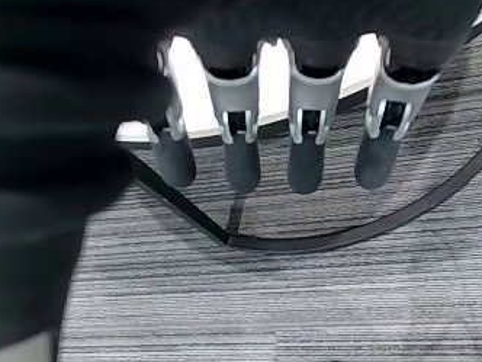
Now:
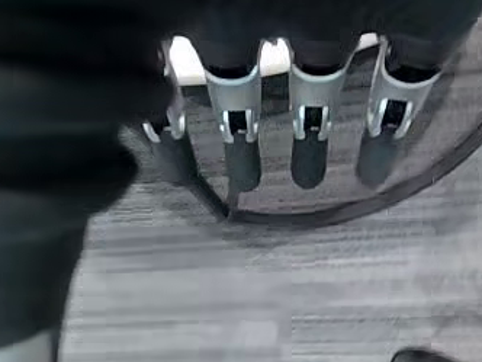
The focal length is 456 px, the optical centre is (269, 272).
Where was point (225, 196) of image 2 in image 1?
[227, 222]
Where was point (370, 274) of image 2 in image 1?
[368, 300]
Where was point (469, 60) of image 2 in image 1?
[473, 78]
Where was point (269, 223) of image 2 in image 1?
[267, 247]
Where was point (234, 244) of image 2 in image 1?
[232, 269]
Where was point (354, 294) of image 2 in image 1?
[351, 320]
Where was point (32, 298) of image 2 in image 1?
on the gripper
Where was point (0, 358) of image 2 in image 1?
on the gripper
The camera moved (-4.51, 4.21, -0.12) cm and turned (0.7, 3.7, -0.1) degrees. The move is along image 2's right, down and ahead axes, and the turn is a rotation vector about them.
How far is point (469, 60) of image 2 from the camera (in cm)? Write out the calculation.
In image 1: (473, 78)
Lens distortion: small
Corrected for the turn = (473, 78) rotated by (-0.7, -3.7, 0.1) degrees = (438, 90)
Parallax in x = 438 - 469 = -31 px
Pixels from centre = 438 - 269 = 169 px
Depth = (focal length * move right - pixels from centre * move ahead) / parallax = (456 * (-4.51) - 169 * (-0.12)) / (-31) = (-2056.56 - (-20.28)) / (-31) = -2036.28 / (-31) = 65.7 cm
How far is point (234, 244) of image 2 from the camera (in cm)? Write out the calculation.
In image 1: (232, 269)
Lens distortion: small
Corrected for the turn = (232, 269) rotated by (-0.7, -3.7, 0.1) degrees = (202, 274)
Parallax in x = 202 - 234 = -32 px
Pixels from centre = 202 - 269 = -67 px
Depth = (focal length * move right - pixels from centre * move ahead) / parallax = (456 * (-4.51) - (-67) * (-0.12)) / (-32) = (-2056.56 - 8.04) / (-32) = -2064.6 / (-32) = 64.5 cm
